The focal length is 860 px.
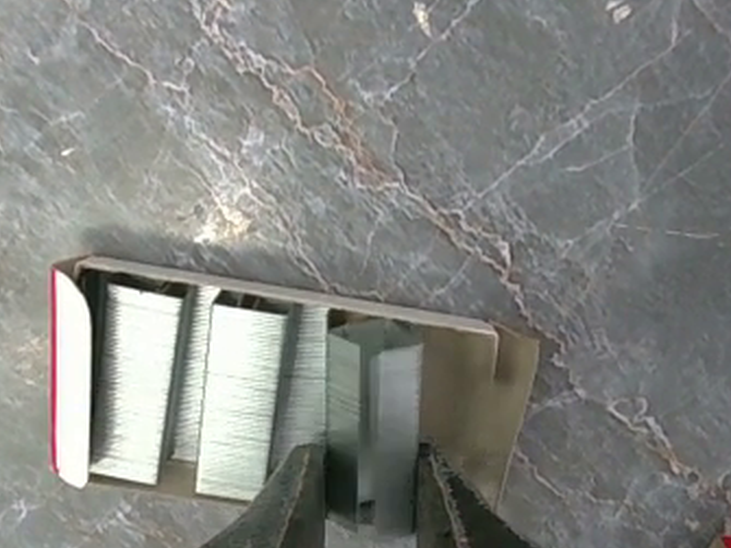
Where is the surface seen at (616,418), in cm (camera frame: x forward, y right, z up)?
(15.0, 4.5, -2.6)

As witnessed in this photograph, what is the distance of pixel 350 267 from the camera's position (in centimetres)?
14.2

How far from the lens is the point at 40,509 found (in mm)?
159

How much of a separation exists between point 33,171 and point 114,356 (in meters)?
0.032

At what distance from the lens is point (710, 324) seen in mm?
144

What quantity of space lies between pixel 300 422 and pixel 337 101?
53 millimetres

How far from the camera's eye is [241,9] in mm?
130

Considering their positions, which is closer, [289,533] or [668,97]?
[289,533]

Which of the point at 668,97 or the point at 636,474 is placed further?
the point at 636,474

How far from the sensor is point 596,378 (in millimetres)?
147

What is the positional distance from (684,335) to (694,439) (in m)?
0.021

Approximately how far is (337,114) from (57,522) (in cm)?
9.4

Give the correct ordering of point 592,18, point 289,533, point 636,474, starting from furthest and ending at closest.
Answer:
1. point 636,474
2. point 592,18
3. point 289,533

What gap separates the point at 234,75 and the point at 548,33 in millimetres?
47

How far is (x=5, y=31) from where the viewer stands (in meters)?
0.132

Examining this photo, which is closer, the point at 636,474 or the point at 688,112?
the point at 688,112

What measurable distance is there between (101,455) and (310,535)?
0.041 m

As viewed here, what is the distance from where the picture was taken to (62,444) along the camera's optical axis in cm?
13.9

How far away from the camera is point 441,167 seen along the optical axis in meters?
0.136

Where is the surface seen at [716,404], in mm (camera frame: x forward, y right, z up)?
(149, 62, -23)

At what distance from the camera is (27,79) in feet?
0.439

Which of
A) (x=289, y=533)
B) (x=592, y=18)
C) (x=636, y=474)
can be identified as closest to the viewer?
(x=289, y=533)

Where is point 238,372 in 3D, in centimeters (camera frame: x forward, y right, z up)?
(13.8, -2.1, -1.6)
